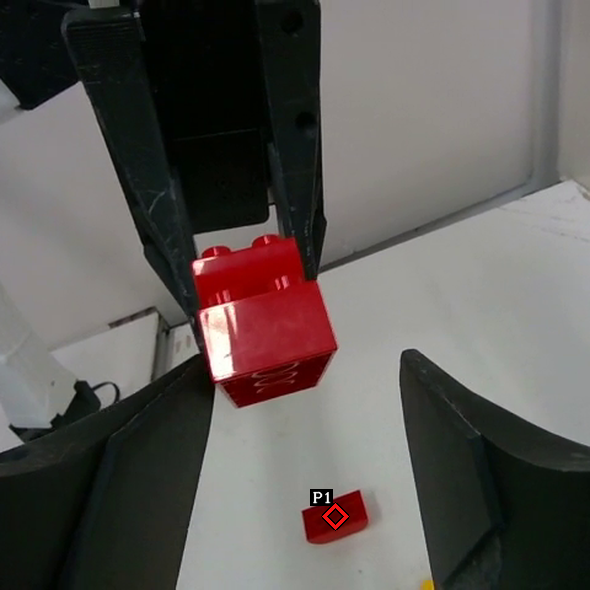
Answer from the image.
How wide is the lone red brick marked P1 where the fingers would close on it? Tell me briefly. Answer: 36 mm
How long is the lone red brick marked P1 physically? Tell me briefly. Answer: around 64 mm
